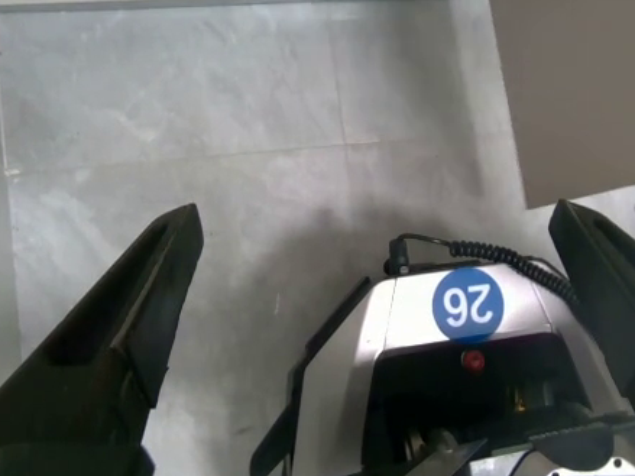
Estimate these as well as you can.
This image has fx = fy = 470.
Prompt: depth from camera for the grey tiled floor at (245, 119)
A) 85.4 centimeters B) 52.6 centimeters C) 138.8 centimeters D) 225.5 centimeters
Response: A)

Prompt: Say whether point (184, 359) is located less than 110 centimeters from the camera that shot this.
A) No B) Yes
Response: B)

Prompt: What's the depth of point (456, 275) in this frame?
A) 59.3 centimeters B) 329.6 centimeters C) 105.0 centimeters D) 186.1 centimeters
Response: A)

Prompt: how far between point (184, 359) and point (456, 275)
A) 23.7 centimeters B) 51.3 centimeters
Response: B)

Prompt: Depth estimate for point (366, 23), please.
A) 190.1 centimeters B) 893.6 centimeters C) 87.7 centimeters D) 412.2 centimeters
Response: C)

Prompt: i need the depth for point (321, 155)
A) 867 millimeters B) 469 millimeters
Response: A)

